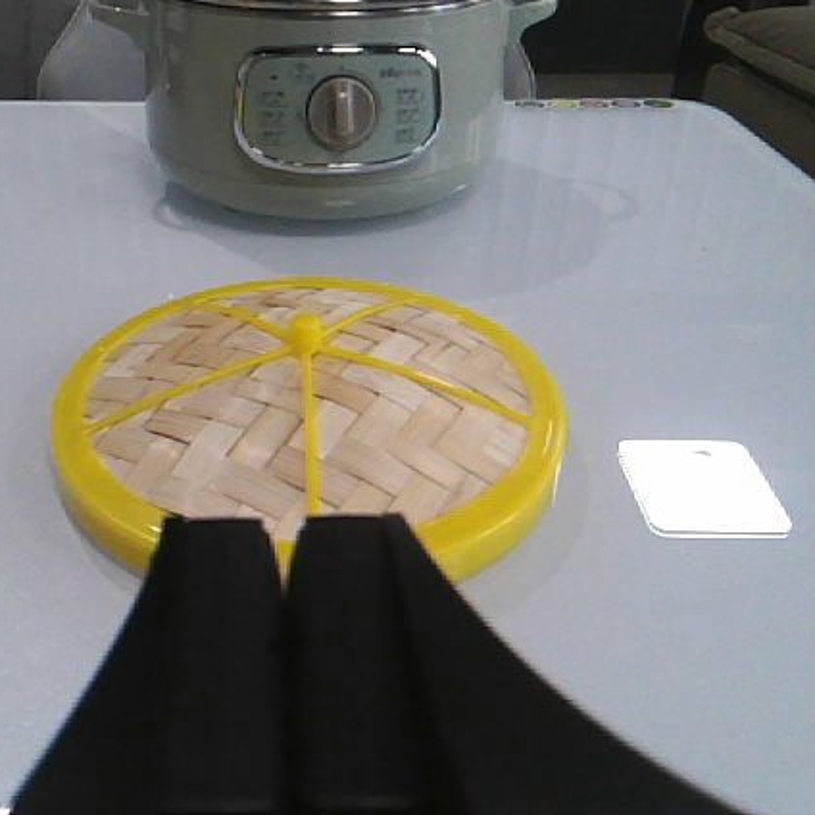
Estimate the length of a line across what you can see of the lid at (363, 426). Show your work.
Real span ≈ 21.4 cm
Opposite edges: (52, 417), (563, 432)
Span in pixels = sqrt((563 - 52)^2 + (432 - 417)^2) = 511 px
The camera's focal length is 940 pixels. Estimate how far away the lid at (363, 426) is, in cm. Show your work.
Depth = focal length * real span / span in pixels = 940 * 21.4 / 511 = 39.4 cm
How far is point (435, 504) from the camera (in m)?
0.349
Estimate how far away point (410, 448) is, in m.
0.366
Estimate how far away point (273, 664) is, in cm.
8.6
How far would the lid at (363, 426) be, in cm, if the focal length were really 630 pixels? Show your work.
Depth = focal length * real span / span in pixels = 630 * 21.4 / 511 = 26.4 cm
